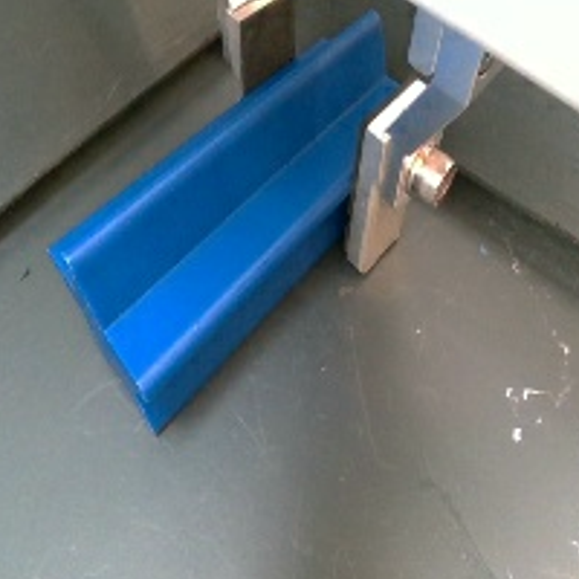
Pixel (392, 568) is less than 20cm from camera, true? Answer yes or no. Yes
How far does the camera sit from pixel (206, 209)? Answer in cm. Roughly 13.2cm from the viewpoint.
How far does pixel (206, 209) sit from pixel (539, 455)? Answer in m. About 0.100m.
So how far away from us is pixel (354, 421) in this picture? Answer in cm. Around 11.7cm.
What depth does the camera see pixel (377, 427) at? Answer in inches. I'd say 4.6in.
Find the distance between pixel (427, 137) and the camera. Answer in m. That's 0.123m.
